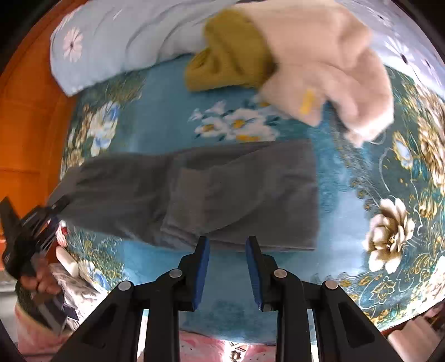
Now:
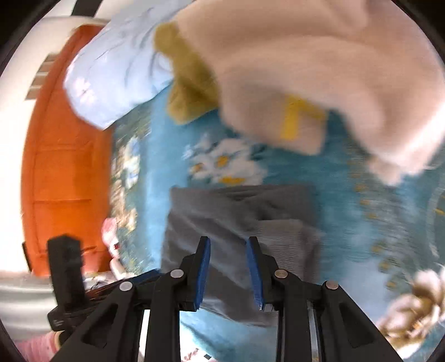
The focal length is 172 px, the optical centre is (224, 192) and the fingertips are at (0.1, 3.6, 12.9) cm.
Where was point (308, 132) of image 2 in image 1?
[314, 112]
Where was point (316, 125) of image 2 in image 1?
[319, 109]
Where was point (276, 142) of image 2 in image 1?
[295, 114]
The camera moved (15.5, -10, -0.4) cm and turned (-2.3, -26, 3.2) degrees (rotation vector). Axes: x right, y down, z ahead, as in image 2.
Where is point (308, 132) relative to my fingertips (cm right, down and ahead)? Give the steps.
Same point in image 1: (314, 112)
Lens distortion: too large to triangulate
Estimated depth: about 15.4 cm
Right of the camera: about 8.7 cm
Down from the camera: about -6.2 cm
From the fingertips = (right, down, depth) - fingertips = (8.7, -6.2, 15.4) - (0.1, 3.6, 12.9) = (8.6, -9.8, 2.5) cm
Would closing now pinch that exact spot? no
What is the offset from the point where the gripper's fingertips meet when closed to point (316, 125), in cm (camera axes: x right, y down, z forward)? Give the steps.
Same point in image 1: (319, 109)
Lens distortion: too large to triangulate
Estimated depth: about 14.9 cm
Right of the camera: about 9.6 cm
Down from the camera: about -7.0 cm
From the fingertips = (right, down, depth) - fingertips = (9.6, -7.0, 14.9) - (0.1, 3.6, 12.9) = (9.5, -10.6, 2.0) cm
Would closing now pinch that exact spot? no
